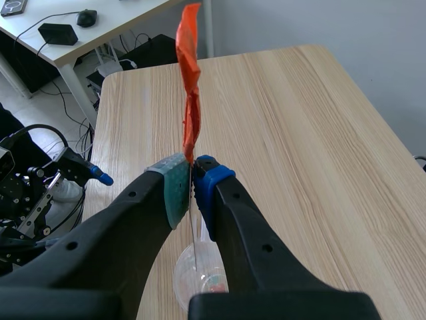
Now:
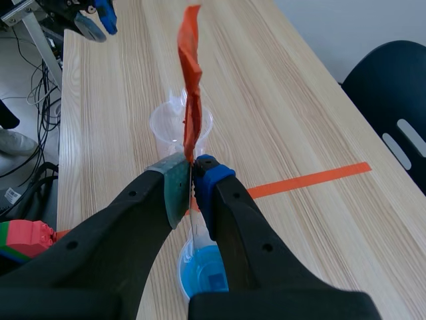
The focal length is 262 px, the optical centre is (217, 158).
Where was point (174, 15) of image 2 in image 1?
[215, 79]
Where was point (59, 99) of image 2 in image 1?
hidden
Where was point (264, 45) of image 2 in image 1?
[323, 116]
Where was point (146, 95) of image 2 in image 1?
hidden
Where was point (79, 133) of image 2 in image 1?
hidden
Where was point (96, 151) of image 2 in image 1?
hidden
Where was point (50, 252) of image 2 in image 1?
on the gripper
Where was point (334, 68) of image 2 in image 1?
[407, 117]
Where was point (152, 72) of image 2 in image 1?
hidden
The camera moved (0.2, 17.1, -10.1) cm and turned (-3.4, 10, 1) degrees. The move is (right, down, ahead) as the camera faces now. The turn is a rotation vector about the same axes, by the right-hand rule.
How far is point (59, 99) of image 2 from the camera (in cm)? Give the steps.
In image 1: hidden, so can't triangulate
Depth by eye ≈ 127.4 cm
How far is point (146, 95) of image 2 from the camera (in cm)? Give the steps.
In image 1: hidden, so can't triangulate
Depth by eye ≈ 54.9 cm
